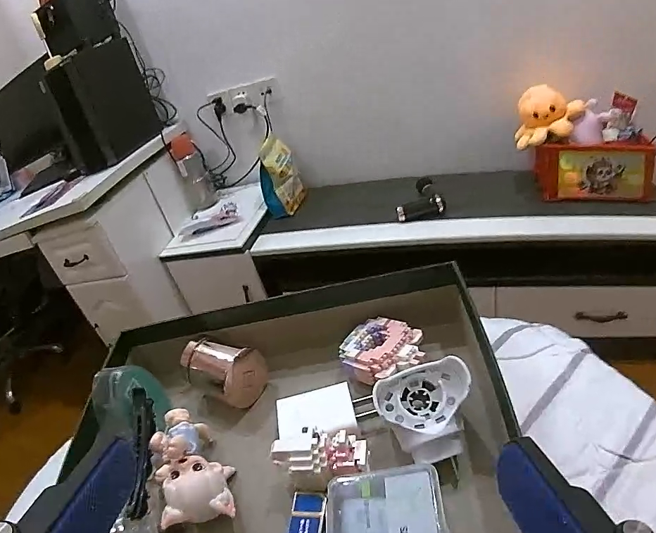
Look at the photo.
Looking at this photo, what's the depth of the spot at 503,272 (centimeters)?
102.8 cm.
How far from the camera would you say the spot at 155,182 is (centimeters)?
124.5 cm.
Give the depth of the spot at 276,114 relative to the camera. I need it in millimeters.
1306 mm.
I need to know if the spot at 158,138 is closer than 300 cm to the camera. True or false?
True.
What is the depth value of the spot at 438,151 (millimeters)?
1249 mm.
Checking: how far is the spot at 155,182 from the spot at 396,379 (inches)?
47.3 in.
